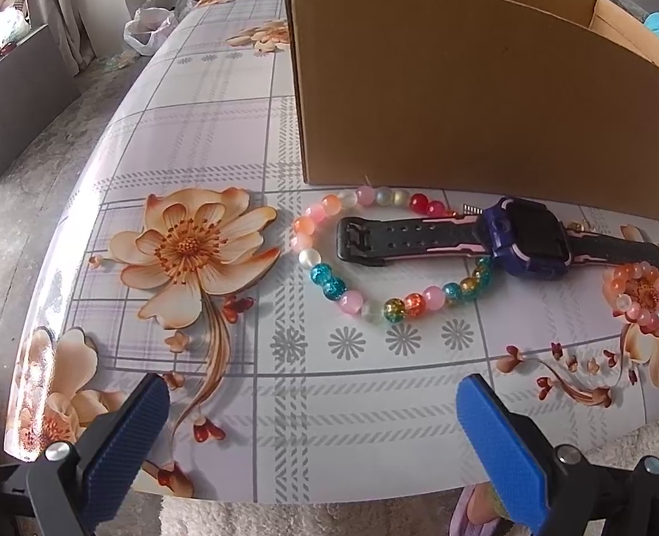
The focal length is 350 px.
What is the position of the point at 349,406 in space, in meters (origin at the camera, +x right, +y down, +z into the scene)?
(0.009, 0.062, 0.149)

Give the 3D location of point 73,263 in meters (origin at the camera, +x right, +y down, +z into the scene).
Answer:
(-0.164, -0.005, 0.185)

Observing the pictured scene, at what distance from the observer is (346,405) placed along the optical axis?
15.0 cm

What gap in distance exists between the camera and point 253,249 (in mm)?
188

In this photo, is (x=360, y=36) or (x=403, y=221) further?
(x=403, y=221)

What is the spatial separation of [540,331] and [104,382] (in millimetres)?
236

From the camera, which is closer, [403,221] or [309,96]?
[309,96]

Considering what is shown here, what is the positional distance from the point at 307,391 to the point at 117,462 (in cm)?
9.8

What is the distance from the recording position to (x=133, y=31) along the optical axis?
117.0 centimetres

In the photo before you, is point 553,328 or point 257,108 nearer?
point 553,328

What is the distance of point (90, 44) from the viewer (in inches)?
49.50

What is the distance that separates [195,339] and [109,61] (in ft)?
6.192

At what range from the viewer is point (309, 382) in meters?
0.155

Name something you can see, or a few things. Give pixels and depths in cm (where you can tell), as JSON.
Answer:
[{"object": "multicoloured bead bracelet", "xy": [354, 298]}, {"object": "open cardboard box", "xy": [480, 91], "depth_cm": 16.0}, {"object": "dark purple watch", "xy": [526, 238], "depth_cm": 18.3}, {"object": "pink-orange bead bracelet", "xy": [644, 295]}, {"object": "flower-print table", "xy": [193, 137], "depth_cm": 23.6}]

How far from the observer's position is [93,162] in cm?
23.3

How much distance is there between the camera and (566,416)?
0.472ft

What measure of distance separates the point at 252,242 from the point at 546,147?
0.191 metres

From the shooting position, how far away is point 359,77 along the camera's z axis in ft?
0.518
